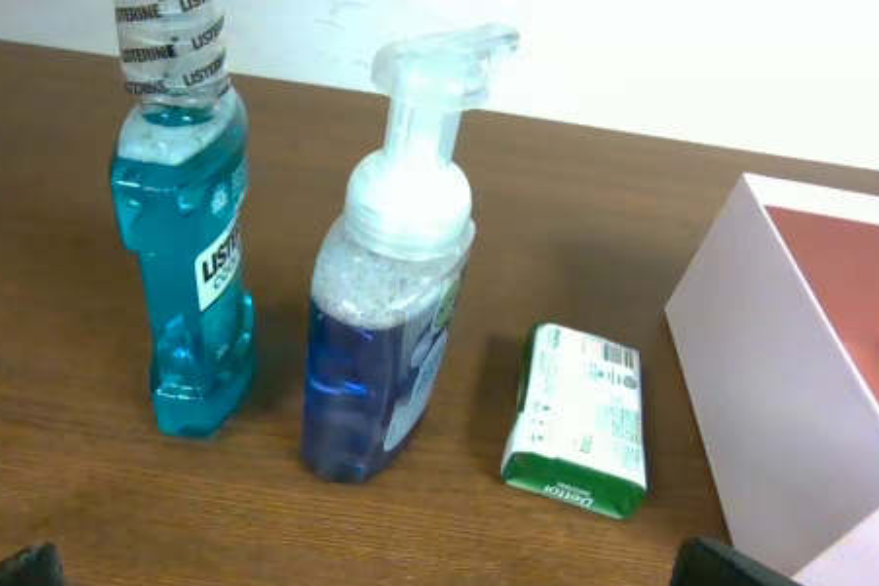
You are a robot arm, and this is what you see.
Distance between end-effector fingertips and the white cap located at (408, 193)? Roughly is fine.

0.13 metres away.

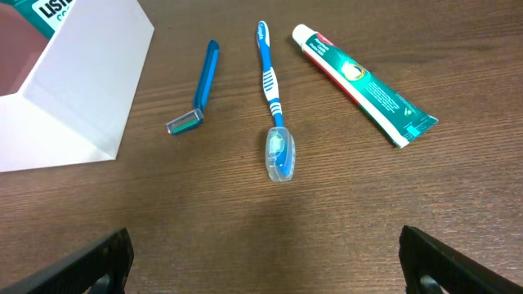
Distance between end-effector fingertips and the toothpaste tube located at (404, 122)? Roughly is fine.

0.15 metres away.

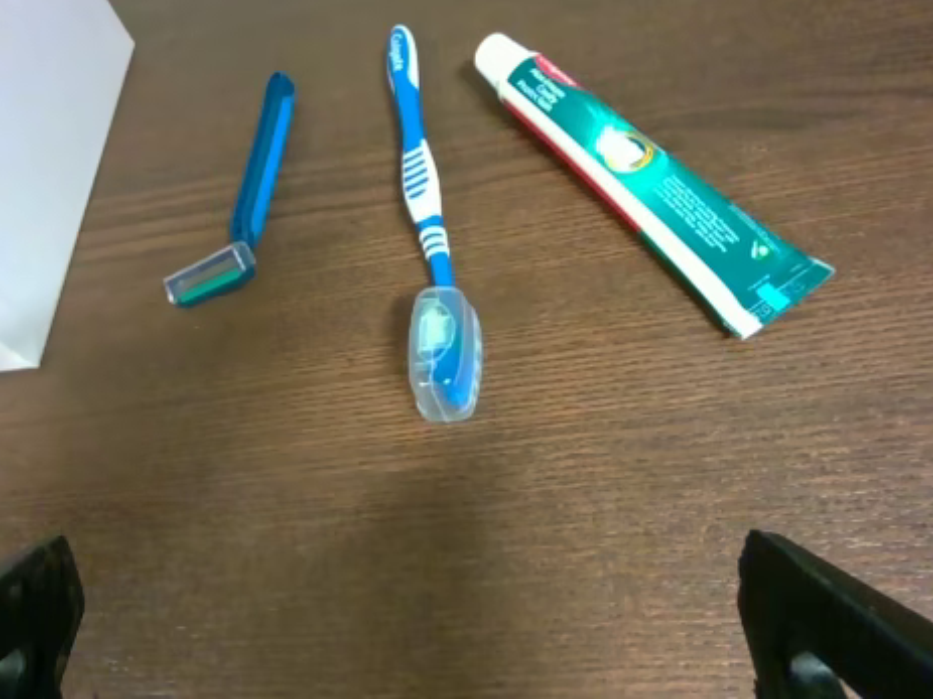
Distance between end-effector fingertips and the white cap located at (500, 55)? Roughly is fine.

0.21 metres away.

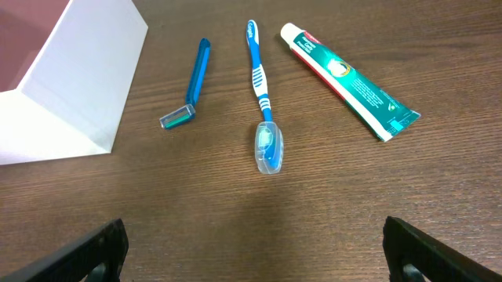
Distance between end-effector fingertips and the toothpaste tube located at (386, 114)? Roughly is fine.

0.15 metres away.

